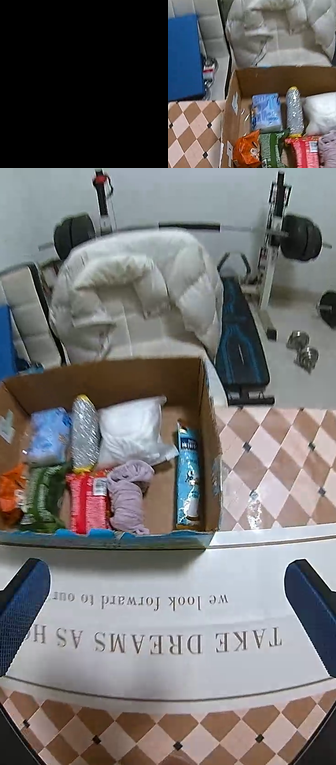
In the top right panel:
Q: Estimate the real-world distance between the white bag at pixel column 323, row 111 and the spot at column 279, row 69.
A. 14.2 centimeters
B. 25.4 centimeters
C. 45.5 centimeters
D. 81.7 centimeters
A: A
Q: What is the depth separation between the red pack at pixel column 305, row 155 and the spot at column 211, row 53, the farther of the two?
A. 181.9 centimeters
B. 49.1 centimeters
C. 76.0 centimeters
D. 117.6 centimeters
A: C
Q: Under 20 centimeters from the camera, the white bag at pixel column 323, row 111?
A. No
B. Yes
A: A
